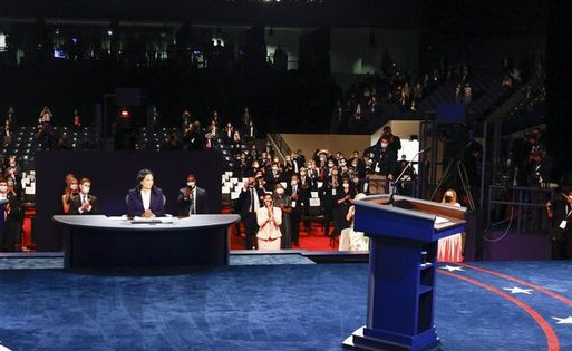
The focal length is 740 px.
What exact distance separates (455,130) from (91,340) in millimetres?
9247

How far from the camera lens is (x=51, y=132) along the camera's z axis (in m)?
18.7

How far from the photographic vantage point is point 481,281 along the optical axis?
915 cm

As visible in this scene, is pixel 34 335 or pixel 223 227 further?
pixel 223 227

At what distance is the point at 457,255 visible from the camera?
11.1 metres

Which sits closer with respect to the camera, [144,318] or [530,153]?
[144,318]

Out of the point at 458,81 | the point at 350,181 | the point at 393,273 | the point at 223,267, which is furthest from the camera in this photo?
the point at 458,81

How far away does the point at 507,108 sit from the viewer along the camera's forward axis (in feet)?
69.3

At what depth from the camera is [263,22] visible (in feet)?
92.1

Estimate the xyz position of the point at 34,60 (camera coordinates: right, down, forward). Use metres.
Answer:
(-8.43, -3.85, 24.36)

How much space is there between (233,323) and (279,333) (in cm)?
51

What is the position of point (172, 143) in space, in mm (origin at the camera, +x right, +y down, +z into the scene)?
(-2795, -792, 18110)

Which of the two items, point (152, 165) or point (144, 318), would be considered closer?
point (144, 318)

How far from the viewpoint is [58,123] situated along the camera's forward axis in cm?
2418

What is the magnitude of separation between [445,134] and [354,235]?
11.1 feet

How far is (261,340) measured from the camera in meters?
6.42

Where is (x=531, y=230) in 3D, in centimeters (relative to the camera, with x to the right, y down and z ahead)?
(385, 87, 1218)

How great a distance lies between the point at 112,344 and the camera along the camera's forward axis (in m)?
6.12

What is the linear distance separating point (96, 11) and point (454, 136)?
17703 mm

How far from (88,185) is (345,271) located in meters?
4.47

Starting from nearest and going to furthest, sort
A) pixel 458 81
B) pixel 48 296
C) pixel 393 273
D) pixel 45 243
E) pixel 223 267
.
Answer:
1. pixel 393 273
2. pixel 48 296
3. pixel 223 267
4. pixel 45 243
5. pixel 458 81

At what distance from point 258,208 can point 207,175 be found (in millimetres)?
1069

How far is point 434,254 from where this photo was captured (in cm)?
627
